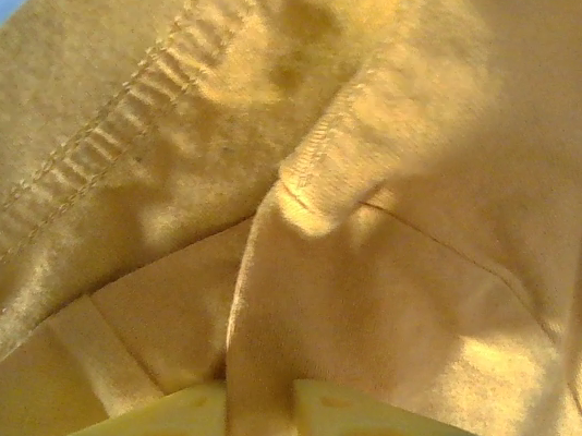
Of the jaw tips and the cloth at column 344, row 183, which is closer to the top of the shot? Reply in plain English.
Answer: The cloth at column 344, row 183 is closer to the top edge than the jaw tips.
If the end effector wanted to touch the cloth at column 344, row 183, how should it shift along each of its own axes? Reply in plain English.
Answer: Looks like 1.6 centimeters to the right, 4.6 centimeters up and 1.2 centimeters forward.
